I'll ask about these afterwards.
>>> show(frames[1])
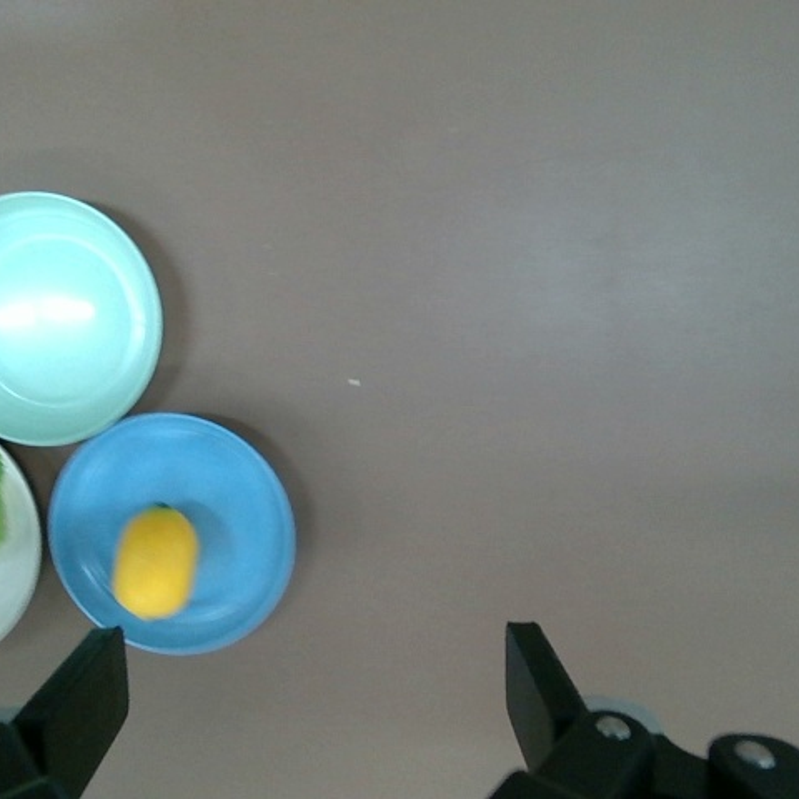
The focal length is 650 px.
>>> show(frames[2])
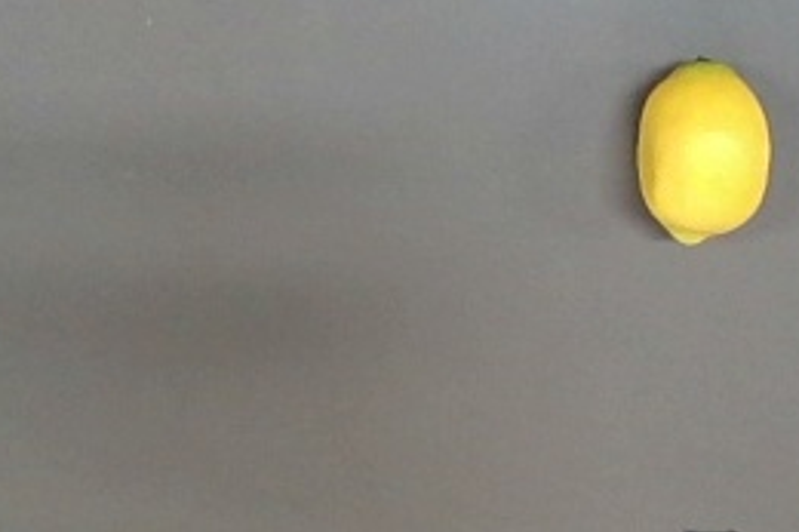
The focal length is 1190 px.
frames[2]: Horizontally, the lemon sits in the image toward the right.
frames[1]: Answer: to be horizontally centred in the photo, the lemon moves right.
